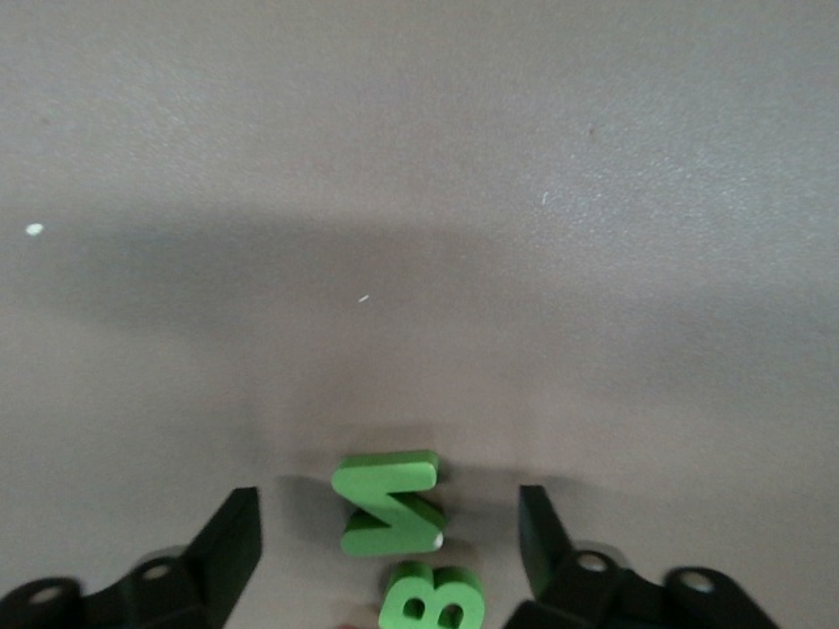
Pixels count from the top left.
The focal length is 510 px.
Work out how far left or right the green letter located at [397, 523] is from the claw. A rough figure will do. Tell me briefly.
About 3 millimeters right, I think.
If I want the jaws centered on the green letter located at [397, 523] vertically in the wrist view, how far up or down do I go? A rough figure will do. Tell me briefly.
That's 3 millimeters down, gripper frame.
